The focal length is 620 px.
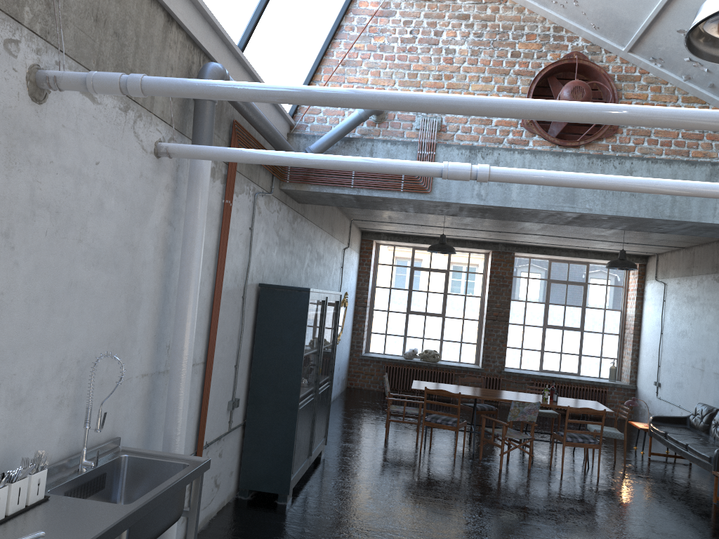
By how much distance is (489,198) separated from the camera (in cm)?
701

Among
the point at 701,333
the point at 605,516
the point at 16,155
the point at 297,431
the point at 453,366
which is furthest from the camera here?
the point at 453,366

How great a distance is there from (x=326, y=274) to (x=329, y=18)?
16.2 feet

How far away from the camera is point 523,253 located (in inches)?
597

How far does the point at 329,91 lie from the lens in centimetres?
268

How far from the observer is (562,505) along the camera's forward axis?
7.49m

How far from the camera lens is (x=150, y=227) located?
13.6 ft

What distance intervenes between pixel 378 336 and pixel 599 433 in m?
7.76

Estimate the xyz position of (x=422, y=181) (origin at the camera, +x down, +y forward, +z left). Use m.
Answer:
(-1.00, 7.08, -0.71)

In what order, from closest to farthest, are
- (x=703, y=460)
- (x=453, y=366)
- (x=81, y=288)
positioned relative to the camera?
1. (x=81, y=288)
2. (x=703, y=460)
3. (x=453, y=366)

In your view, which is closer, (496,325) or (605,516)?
(605,516)

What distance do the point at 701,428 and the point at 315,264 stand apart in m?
6.76

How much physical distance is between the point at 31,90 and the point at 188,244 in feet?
5.32

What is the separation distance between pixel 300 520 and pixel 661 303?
10381 millimetres

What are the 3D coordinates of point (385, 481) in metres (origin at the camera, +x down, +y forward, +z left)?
(2.64, 7.77, -0.32)

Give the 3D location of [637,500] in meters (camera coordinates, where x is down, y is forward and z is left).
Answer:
(2.98, 8.02, -3.58)

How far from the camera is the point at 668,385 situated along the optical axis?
41.6ft

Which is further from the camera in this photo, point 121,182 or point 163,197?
point 163,197

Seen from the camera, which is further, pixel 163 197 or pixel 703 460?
pixel 703 460

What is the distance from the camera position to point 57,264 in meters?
3.17

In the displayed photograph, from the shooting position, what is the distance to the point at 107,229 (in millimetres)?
3617

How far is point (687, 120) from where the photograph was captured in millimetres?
2504

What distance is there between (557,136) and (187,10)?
4619mm
